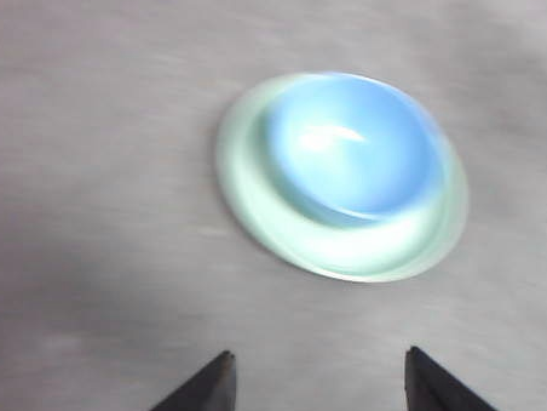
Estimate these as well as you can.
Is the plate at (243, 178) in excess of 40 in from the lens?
no

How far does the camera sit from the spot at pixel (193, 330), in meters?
roughly 0.378 m

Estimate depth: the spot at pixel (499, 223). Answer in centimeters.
roughly 48.6 cm

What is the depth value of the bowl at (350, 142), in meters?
roughly 0.485 m

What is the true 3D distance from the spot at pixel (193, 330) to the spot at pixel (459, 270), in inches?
roughly 8.9 in

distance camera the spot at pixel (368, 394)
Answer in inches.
roughly 14.9 in

